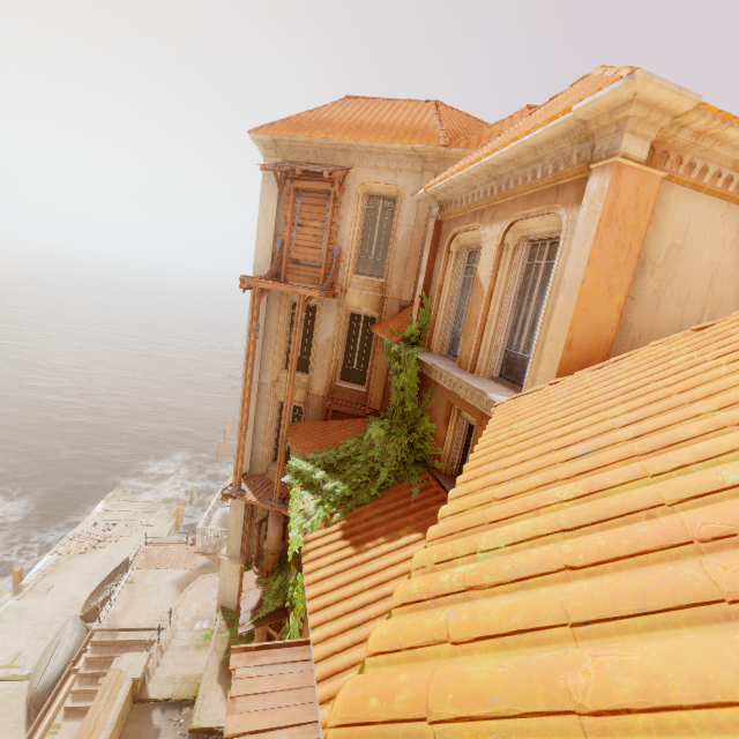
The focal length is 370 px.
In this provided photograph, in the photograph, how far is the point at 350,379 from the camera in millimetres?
13484

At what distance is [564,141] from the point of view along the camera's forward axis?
513 cm

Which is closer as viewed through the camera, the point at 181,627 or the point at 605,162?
the point at 605,162

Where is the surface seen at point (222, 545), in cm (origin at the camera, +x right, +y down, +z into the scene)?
(-638, 762, 1600)

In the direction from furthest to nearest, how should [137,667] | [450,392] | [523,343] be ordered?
[137,667] → [450,392] → [523,343]

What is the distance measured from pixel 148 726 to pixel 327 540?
1081 cm

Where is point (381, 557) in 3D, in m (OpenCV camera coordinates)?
(0.22, 3.39, 6.68)

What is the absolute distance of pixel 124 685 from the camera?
11.6 m

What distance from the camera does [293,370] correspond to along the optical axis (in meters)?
11.9

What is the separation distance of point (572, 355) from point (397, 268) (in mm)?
7828

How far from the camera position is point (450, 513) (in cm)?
229

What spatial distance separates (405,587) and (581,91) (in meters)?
6.66

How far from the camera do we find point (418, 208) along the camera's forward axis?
1141 cm

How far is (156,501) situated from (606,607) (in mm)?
41580

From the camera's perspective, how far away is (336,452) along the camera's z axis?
405 inches

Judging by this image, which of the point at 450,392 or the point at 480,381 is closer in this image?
the point at 480,381

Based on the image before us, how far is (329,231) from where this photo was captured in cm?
1214

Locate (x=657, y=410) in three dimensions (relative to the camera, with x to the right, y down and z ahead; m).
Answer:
(1.74, 0.25, 2.23)

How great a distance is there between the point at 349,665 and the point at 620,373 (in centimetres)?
504

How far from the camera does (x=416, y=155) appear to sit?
1106 cm

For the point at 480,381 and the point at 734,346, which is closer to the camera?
the point at 734,346

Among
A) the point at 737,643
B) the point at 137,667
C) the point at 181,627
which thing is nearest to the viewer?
the point at 737,643

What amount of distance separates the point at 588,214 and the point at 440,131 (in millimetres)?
8279
